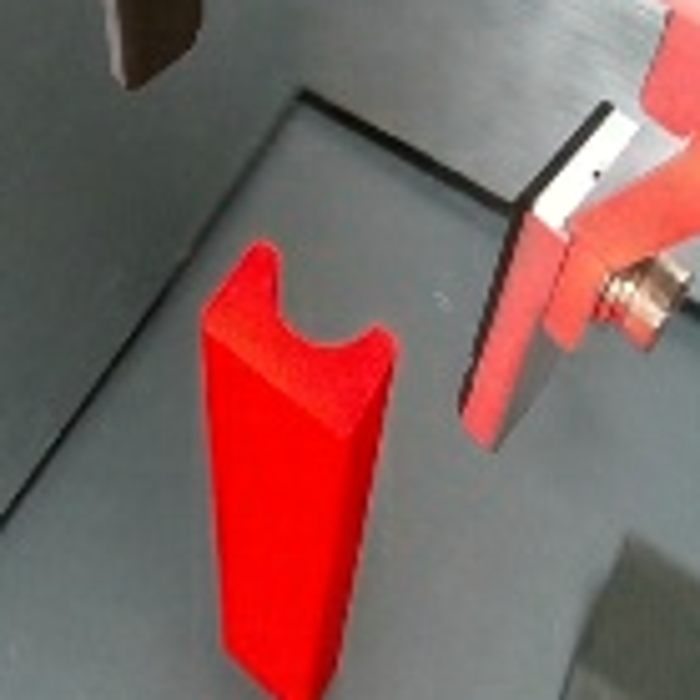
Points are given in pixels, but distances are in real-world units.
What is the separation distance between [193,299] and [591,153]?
0.270 meters

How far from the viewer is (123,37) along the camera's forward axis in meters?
0.138

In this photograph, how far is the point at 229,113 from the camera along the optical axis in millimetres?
385

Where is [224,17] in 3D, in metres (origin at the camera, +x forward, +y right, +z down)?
(0.384, -0.062, -0.123)

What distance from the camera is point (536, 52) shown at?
0.387 metres

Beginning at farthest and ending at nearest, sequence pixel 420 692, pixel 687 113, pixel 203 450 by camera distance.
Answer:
pixel 203 450, pixel 420 692, pixel 687 113

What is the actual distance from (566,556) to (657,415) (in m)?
0.071

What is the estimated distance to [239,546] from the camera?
22.4 centimetres

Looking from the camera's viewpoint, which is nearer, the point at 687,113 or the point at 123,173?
the point at 687,113

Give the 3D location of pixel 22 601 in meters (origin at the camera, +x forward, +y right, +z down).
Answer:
(0.288, -0.125, 0.072)

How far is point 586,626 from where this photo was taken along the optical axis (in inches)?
12.22

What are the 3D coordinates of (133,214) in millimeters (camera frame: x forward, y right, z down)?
(342, -96, -45)

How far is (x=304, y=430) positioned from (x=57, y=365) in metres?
0.183

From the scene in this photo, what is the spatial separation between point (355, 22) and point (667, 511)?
22.8 centimetres

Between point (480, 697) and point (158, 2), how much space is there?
0.742ft

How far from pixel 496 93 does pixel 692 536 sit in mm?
174

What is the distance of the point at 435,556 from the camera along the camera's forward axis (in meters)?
0.317

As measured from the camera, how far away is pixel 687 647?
0.285 meters

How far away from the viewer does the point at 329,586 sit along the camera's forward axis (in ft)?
0.693

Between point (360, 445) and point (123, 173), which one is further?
point (123, 173)

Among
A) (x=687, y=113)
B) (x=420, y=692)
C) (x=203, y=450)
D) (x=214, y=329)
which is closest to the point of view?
(x=687, y=113)

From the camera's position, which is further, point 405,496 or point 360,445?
point 405,496

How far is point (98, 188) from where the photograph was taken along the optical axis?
1.084 feet
